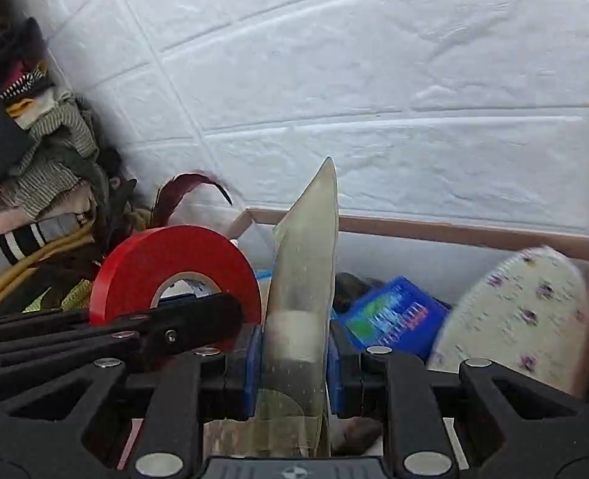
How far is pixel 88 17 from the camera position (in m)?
0.347

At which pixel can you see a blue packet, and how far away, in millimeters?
(389, 317), 237 millimeters

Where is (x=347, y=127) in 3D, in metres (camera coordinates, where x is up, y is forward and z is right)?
(0.070, 0.275, 0.033)

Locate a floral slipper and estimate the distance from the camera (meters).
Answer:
(520,314), 0.209 meters

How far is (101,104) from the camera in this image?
444 millimetres

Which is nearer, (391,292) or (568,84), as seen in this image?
(568,84)

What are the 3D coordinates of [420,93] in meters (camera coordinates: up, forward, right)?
(0.077, 0.225, 0.067)

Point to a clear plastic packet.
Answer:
(303, 279)

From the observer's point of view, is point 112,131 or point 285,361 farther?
point 112,131

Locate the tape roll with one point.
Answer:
[174,276]

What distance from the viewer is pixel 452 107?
0.719 feet

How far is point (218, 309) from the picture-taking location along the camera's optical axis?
6.05 inches

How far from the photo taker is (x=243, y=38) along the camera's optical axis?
0.269 m

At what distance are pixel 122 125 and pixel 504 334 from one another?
0.411 metres

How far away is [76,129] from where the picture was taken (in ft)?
1.395

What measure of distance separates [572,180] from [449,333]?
4.05 inches

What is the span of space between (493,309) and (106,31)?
0.373 m

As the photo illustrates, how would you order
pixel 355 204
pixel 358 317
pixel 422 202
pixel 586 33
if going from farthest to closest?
pixel 355 204 > pixel 422 202 > pixel 358 317 > pixel 586 33

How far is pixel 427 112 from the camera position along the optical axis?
0.231m

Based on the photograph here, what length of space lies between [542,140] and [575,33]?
6.0 centimetres

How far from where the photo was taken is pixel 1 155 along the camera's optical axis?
38.1 centimetres
